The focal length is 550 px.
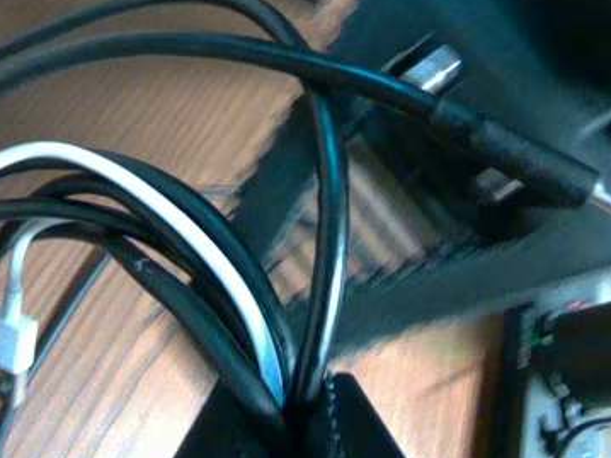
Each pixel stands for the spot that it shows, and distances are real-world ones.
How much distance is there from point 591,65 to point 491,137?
0.024 meters

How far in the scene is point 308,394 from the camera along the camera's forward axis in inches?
3.24

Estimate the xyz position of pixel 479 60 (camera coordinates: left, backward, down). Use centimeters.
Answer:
(-2.9, -9.3, -2.9)

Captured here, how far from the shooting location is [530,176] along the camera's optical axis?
8.7 cm

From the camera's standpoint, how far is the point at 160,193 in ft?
0.318

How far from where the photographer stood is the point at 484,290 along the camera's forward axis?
0.096 metres

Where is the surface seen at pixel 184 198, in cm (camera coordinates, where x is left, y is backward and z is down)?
(2.2, -9.8, -0.6)

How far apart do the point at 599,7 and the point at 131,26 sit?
28.2 cm

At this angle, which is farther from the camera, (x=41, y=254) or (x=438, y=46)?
(x=41, y=254)

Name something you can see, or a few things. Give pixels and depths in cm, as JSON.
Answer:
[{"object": "black plug", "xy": [538, 177], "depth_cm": 8.7}]

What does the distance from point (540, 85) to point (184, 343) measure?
8.40 inches

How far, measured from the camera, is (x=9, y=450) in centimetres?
21.0

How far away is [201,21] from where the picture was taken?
34.5 centimetres

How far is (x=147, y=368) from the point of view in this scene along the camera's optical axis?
251 mm

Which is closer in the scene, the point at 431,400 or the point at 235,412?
the point at 235,412

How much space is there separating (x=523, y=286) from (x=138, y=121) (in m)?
0.246

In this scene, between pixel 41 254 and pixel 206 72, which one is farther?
pixel 206 72

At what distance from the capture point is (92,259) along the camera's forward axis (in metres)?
0.254
